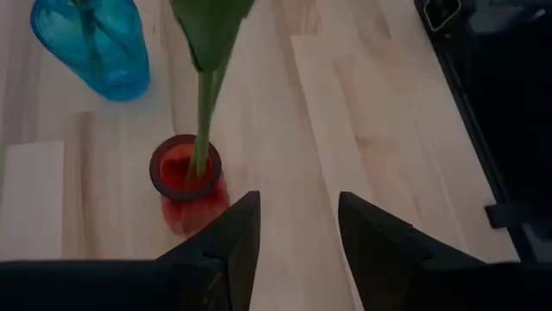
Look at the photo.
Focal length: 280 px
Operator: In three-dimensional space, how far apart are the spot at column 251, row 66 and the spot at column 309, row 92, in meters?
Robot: 0.070
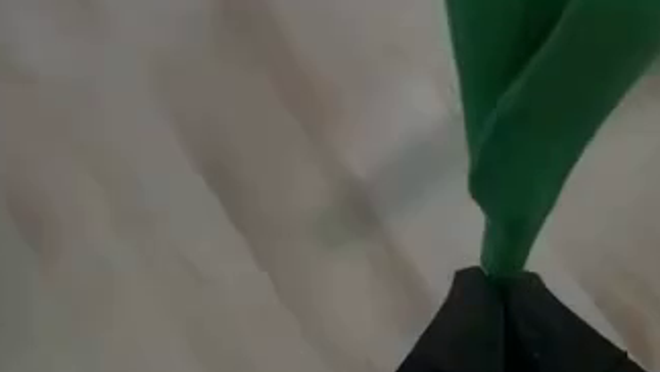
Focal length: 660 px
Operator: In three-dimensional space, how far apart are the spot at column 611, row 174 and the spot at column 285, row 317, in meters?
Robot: 0.126
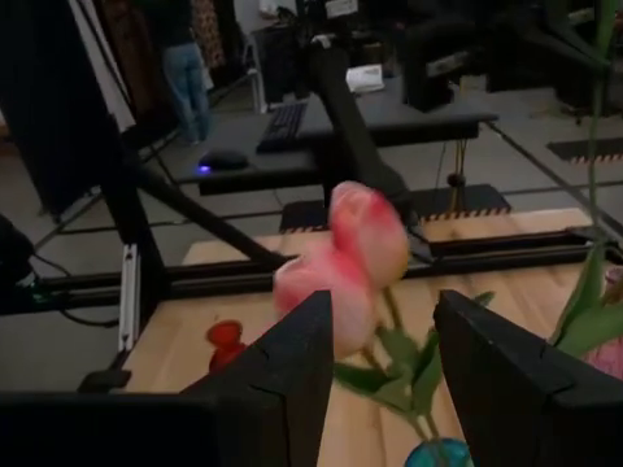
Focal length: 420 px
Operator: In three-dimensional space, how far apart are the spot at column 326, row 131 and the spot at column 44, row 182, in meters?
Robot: 2.932
